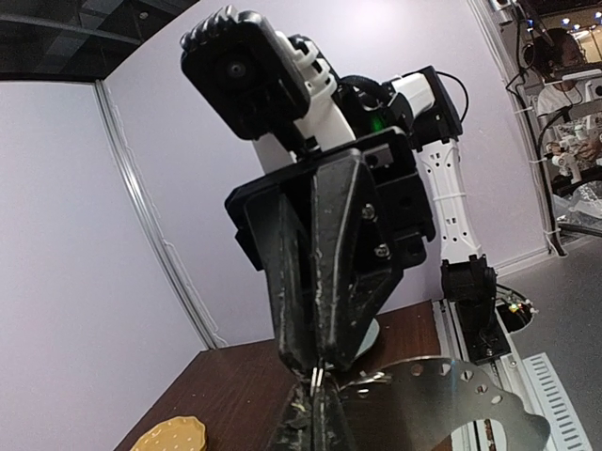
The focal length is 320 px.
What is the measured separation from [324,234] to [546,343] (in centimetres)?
48.1

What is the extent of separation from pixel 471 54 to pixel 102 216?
0.999 meters

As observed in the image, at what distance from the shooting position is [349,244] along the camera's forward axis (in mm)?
110

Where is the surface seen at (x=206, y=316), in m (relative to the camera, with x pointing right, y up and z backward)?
(-0.328, -0.258, -0.943)

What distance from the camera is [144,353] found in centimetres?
72.5

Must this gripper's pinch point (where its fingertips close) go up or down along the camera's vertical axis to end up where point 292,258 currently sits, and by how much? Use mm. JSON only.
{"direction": "up", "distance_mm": 43}

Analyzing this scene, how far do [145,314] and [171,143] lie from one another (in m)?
0.481

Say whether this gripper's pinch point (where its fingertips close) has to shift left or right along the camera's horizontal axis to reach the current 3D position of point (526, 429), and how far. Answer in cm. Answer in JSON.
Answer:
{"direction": "right", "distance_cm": 25.9}

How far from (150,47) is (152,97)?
15.4 centimetres

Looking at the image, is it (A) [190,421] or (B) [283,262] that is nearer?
(B) [283,262]

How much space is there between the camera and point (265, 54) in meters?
0.100

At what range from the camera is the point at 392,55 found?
594 mm

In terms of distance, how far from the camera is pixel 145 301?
0.797 metres

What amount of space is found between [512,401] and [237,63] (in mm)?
463

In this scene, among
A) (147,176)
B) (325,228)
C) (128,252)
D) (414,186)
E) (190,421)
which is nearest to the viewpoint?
(325,228)

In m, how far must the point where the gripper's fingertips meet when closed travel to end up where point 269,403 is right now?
0.540

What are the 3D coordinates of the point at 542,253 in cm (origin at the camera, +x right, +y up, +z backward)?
(54.4, -4.4, -60.6)

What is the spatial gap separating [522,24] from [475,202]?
408 mm

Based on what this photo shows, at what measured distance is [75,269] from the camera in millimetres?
621

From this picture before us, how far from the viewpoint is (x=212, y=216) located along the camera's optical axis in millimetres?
831

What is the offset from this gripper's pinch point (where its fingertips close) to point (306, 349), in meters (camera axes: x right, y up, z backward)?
(-0.002, 0.016, -0.001)

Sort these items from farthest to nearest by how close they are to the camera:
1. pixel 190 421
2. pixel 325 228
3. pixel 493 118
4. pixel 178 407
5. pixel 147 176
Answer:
pixel 147 176
pixel 178 407
pixel 493 118
pixel 190 421
pixel 325 228

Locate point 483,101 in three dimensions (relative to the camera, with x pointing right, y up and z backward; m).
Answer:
(0.374, 0.288, -0.571)

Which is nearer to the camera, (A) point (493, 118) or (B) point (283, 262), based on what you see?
(B) point (283, 262)

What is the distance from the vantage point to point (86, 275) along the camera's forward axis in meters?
0.643

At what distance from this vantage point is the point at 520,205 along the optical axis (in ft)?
2.008
